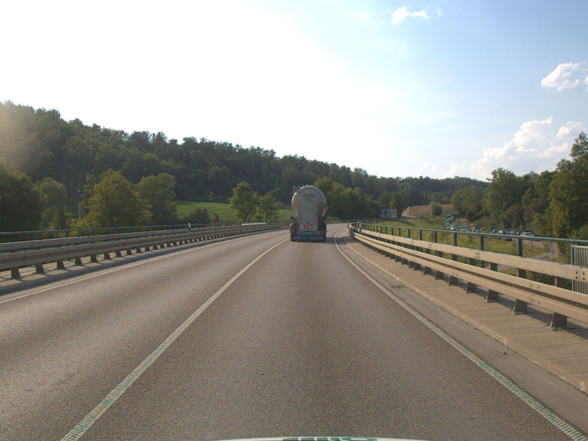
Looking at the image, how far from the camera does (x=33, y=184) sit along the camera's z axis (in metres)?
53.3

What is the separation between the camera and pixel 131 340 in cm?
680

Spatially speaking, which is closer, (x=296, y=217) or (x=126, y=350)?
(x=126, y=350)

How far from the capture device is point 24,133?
74.1 m

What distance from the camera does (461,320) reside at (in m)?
8.41

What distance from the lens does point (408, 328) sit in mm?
7726

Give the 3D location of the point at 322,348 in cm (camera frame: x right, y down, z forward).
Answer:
(31, 133, 650)

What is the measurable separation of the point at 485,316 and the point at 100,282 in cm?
805

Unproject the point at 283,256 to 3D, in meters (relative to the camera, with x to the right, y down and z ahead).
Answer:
(-0.37, 1.23, 21.15)

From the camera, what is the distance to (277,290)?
1136 cm

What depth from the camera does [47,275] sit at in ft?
46.2

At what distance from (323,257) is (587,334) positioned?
14.8 metres

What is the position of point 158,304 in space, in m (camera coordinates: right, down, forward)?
(-2.15, 1.28, 9.50)

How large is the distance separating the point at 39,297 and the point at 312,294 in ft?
15.7

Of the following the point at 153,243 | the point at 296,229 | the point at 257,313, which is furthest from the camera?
the point at 296,229

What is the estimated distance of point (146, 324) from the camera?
775 centimetres

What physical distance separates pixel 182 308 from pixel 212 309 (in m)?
0.46

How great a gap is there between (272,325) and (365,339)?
132 centimetres

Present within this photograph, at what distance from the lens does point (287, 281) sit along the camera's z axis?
43.4 ft

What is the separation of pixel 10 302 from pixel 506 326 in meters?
7.63

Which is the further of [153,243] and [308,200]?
[308,200]

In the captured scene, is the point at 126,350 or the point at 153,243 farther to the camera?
the point at 153,243

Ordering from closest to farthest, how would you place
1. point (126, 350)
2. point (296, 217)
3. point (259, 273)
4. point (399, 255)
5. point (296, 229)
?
1. point (126, 350)
2. point (259, 273)
3. point (399, 255)
4. point (296, 229)
5. point (296, 217)
